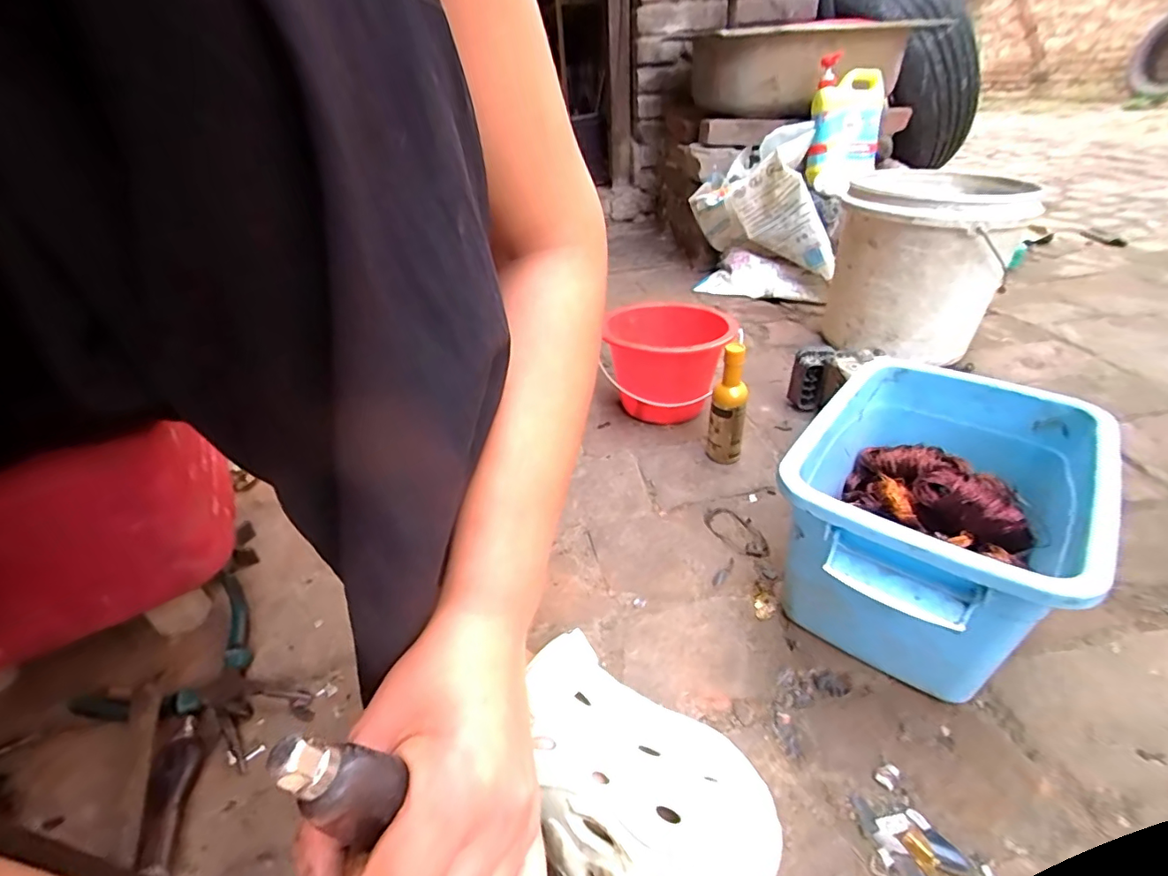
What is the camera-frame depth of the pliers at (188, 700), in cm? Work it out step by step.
Edges: (74, 714), (237, 576)
True size across the line of sight ~ 17.9 cm
Size in the image = sqrt((237 - 74)**2 + (714 - 576)**2) = 214 px
Focal length ~ 530 px
Distance = focal length * true size / size in the image = 530 * 17.9 / 214 = 44.3 cm
